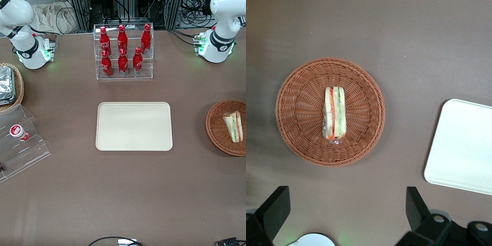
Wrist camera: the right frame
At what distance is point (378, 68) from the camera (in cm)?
56.2

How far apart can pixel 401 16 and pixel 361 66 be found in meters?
0.17

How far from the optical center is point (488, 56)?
56.3cm

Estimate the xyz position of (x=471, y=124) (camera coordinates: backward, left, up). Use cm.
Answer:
(-59.0, -30.1, -0.4)

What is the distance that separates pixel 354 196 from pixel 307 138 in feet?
0.77

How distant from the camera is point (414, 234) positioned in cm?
8.6

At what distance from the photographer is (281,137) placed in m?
0.58

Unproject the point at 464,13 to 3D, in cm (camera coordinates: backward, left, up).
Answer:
(-54.4, -25.9, 29.4)

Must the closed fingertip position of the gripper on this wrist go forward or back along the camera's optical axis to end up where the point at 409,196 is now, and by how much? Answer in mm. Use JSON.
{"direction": "back", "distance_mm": 28}

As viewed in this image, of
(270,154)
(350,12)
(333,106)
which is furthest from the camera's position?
(270,154)

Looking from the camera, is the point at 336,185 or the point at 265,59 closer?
the point at 265,59

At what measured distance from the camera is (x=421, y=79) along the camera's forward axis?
22.45 inches

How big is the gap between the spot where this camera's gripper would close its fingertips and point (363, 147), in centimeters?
38.8

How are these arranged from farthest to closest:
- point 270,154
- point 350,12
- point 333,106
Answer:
1. point 270,154
2. point 350,12
3. point 333,106

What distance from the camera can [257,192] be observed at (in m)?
0.60

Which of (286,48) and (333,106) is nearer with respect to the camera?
(333,106)

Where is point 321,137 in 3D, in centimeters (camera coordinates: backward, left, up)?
(-58.1, 14.1, -4.2)

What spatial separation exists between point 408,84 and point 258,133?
46.1 centimetres

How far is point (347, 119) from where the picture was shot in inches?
22.61

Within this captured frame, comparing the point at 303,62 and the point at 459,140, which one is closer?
the point at 303,62

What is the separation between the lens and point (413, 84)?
0.57m

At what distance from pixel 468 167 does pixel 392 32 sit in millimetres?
458

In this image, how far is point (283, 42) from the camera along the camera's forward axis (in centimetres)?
54.4

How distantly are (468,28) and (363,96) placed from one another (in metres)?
0.34

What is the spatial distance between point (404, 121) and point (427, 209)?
482mm

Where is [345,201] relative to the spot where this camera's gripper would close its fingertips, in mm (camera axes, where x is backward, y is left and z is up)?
(-456, 59, -193)

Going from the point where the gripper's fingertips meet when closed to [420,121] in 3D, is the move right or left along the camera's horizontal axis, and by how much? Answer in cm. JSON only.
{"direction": "right", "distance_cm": 16.7}
